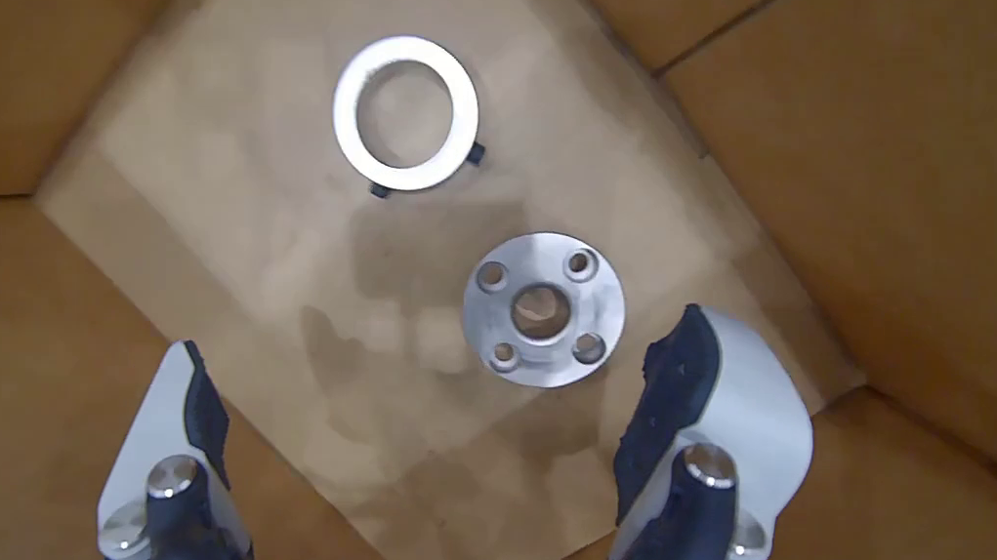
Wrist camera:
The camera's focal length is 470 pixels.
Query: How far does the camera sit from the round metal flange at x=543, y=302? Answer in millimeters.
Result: about 172 mm
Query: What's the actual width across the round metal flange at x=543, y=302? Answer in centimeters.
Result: about 5.6 cm
